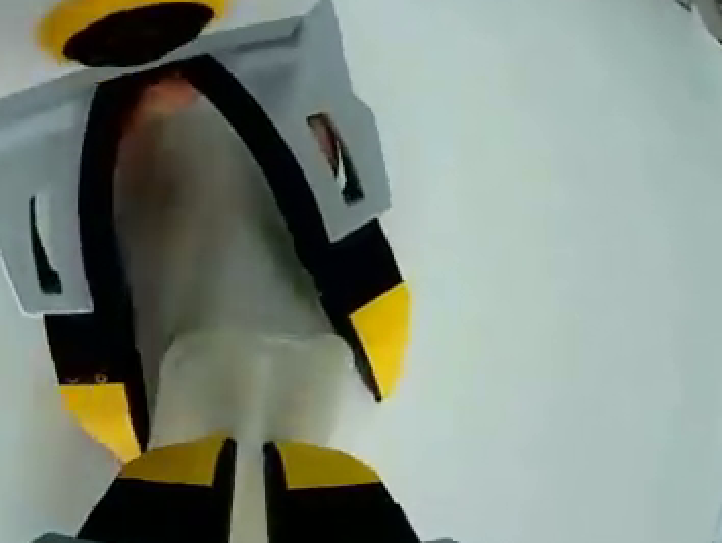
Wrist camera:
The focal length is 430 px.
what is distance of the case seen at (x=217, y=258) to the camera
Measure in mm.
149 mm or so.
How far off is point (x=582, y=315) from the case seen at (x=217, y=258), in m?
Looks like 0.167 m.
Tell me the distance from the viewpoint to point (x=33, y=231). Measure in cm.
That's 8.5 cm.
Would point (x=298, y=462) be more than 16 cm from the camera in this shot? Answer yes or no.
No.
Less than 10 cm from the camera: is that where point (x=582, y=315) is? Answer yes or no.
No.
